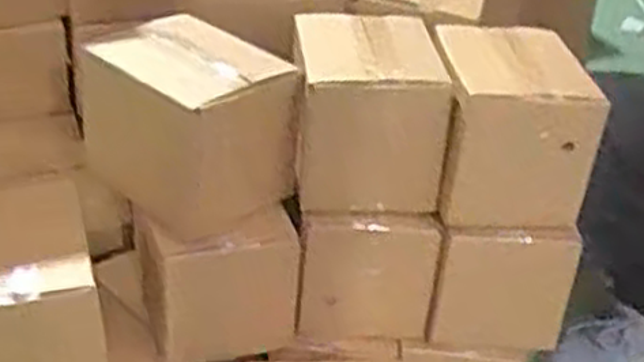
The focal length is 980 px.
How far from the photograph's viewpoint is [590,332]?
1.394 metres

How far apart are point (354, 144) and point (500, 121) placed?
0.157 m

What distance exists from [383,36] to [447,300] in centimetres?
32.6

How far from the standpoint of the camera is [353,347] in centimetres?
118.0

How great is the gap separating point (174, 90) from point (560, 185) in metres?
0.430

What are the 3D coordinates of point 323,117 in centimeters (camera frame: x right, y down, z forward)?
(0.1, -6.7, 105.1)

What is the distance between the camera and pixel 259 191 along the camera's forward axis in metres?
1.151

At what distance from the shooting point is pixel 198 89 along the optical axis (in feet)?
3.355

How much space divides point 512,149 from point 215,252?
338 mm

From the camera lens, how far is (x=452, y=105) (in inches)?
41.03

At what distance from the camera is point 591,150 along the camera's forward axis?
1058 millimetres

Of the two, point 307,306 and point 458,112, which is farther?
point 307,306

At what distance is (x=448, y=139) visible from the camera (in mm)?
1065

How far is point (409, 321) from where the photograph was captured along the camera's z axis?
1.167 m

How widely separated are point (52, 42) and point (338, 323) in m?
0.627

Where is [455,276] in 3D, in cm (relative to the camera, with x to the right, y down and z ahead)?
(15.5, 11.2, 114.1)

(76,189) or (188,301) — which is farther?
(76,189)

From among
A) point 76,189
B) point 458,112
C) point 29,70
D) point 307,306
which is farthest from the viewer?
point 29,70

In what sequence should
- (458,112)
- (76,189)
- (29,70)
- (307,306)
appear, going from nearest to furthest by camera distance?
(458,112), (307,306), (76,189), (29,70)

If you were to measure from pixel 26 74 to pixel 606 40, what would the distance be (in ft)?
4.640

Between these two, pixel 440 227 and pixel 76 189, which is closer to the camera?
pixel 440 227

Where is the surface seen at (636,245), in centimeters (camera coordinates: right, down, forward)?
(43.0, 8.9, 135.3)

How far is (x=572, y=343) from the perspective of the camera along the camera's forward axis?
1.390 metres
